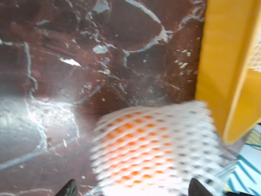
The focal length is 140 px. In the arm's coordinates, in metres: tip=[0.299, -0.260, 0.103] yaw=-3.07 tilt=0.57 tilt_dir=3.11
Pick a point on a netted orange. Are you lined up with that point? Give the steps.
Netted orange: pixel (149, 150)
Where the gripper would land: (111, 151)
Offset right in the picture ≈ 0.023 m
Offset up in the picture ≈ 0.004 m
Picture right, in the arm's axes = (cos(yaw), sin(yaw)) = (cos(-3.07), sin(-3.07)) = (-0.997, -0.072)
Picture up, in the arm's axes = (-sin(yaw), cos(yaw)) = (0.072, -0.997)
Move = offset right × picture right + offset up × picture up = 0.023 × (-0.997, -0.072) + 0.004 × (0.072, -0.997) = (-0.023, -0.006) m
New position = tip + move = (0.299, -0.260) + (-0.023, -0.006) = (0.276, -0.266) m
Length of the move = √((-0.023)² + (-0.006)²) = 0.024 m
Lined up (within 0.02 m)? 0.024 ≥ 0.02, so no
